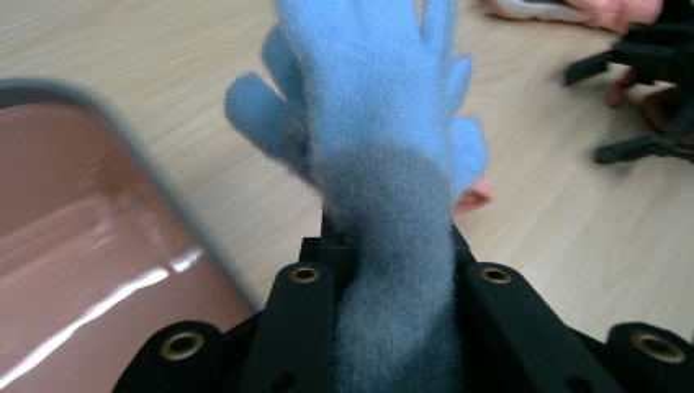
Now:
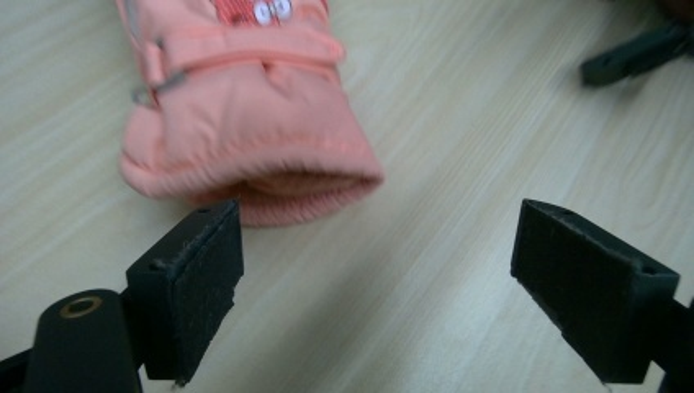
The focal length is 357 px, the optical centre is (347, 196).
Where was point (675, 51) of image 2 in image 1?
[651, 152]
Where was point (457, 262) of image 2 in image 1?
[519, 257]
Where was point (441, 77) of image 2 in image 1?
[510, 144]
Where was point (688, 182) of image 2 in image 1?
[654, 232]
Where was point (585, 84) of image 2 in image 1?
[596, 162]
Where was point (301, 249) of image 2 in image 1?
hidden
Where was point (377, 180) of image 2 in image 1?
[487, 201]
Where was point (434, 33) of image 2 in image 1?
[506, 115]
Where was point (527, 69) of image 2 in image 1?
[562, 147]
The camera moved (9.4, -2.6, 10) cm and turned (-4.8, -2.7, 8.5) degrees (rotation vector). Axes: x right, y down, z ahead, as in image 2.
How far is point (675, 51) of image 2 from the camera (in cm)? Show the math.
Match in image 1: (651, 152)
Lens distortion: small
Corrected for the turn = (651, 152) rotated by (4.8, 2.7, -8.5) degrees = (675, 70)
Parallax in y = 70 - 51 = 19 px
Pixels from centre = 70 - 196 = -126 px
Depth = (focal length * move down - pixels from centre * move ahead) / parallax = (357 * (-2.6) - (-126) * 10) / 19 = (-928.2 - (-1260)) / 19 = 331.8 / 19 = 17.5 cm
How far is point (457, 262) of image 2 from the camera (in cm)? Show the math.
Match in image 1: (519, 257)
Lens distortion: small
Corrected for the turn = (519, 257) rotated by (4.8, 2.7, -8.5) degrees = (544, 200)
Parallax in x = 544 - 457 = 87 px
Pixels from centre = 544 - 347 = 197 px
Depth = (focal length * move right - pixels from centre * move ahead) / parallax = (357 * 9.4 - 197 * 10) / 87 = (3355.8 - 1970) / 87 = 1385.8 / 87 = 15.9 cm
